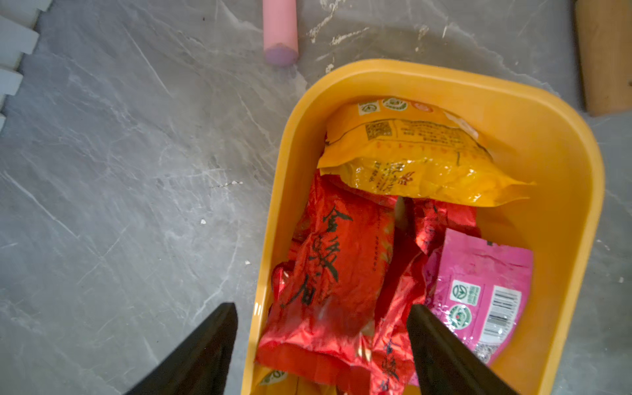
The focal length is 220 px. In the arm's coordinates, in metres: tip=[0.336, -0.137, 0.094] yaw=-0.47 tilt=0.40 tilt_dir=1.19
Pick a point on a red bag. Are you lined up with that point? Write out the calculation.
Red bag: pixel (328, 274)
Spot straight below the gripper: (317, 310)
Offset right in the picture ≈ 0.005 m
Offset up in the picture ≈ 0.014 m
Picture right, in the arm's axes = (cos(yaw), sin(yaw)) = (cos(-0.47), sin(-0.47)) = (0.892, -0.453)
Picture up, in the arm's axes = (-sin(yaw), cos(yaw)) = (0.453, 0.892)
Move = offset right · picture right + offset up · picture up = 0.005 · (0.892, -0.453) + 0.014 · (0.453, 0.892) = (0.011, 0.010) m
Target = tip + move = (0.336, -0.137) + (0.011, 0.010) = (0.347, -0.127) m
Distance to move = √(0.011² + 0.010²) = 0.015 m
Lined up (within 0.02 m)? 0.015 < 0.02, so yes
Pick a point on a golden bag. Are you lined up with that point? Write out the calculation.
Golden bag: pixel (409, 154)
Spot straight below the gripper: (317, 310)
Offset right in the picture ≈ 0.046 m
Offset up in the picture ≈ 0.067 m
Picture right, in the arm's axes = (cos(yaw), sin(yaw)) = (cos(-0.47), sin(-0.47)) = (0.892, -0.453)
Picture up, in the arm's axes = (-sin(yaw), cos(yaw)) = (0.453, 0.892)
Move = offset right · picture right + offset up · picture up = 0.046 · (0.892, -0.453) + 0.067 · (0.453, 0.892) = (0.071, 0.039) m
Target = tip + move = (0.336, -0.137) + (0.071, 0.039) = (0.407, -0.098) m
Distance to move = √(0.071² + 0.039²) = 0.081 m
Lined up (within 0.02 m)? 0.081 ≥ 0.02, so no
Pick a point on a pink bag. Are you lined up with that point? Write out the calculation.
Pink bag: pixel (479, 290)
Spot straight below the gripper: (317, 310)
Offset right in the picture ≈ 0.094 m
Offset up in the picture ≈ -0.007 m (measured in the arm's xy plane; from this camera angle, the point appears above the landing spot)
Picture right, in the arm's axes = (cos(yaw), sin(yaw)) = (cos(-0.47), sin(-0.47)) = (0.892, -0.453)
Picture up, in the arm's axes = (-sin(yaw), cos(yaw)) = (0.453, 0.892)
Move = offset right · picture right + offset up · picture up = 0.094 · (0.892, -0.453) + (-0.007) · (0.453, 0.892) = (0.081, -0.049) m
Target = tip + move = (0.336, -0.137) + (0.081, -0.049) = (0.417, -0.186) m
Distance to move = √(0.081² + (-0.049)²) = 0.095 m
Lined up (within 0.02 m)? 0.095 ≥ 0.02, so no
